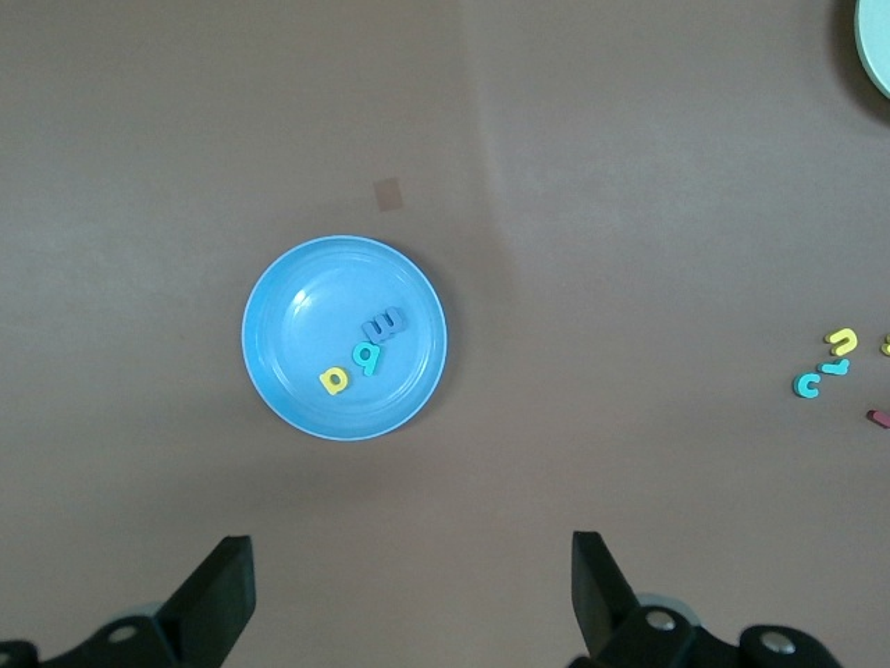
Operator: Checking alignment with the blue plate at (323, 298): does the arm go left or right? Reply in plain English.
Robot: With respect to the fingers, the blue plate at (323, 298) is located on the left.
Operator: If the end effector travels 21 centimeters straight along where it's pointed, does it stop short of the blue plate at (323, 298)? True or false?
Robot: True
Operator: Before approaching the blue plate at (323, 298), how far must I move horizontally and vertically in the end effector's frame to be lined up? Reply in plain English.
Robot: In the gripper's frame, pointing the fingers straight at the blue plate at (323, 298) calls for a shift of 11.5 centimeters to the left and 7.1 centimeters up.
